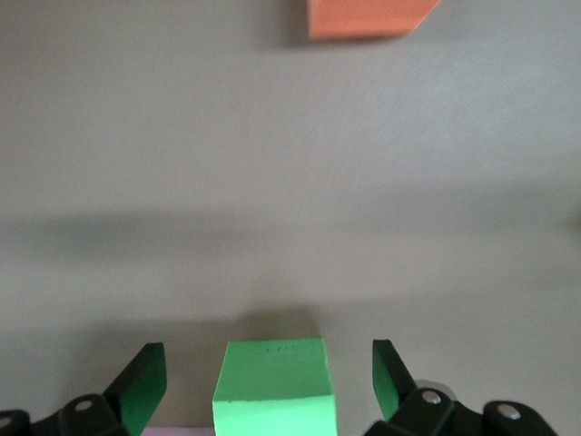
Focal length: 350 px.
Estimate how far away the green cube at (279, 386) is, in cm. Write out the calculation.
Physical size ≈ 5.8 cm
Edges: (215, 386), (332, 386)
Size in pixels = 332 - 215 = 117 px
Depth = focal length · physical size / size in pixels = 350 · 5.8 / 117 = 17.4 cm
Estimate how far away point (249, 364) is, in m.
0.19
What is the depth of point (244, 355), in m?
0.21
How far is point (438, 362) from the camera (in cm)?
23.2
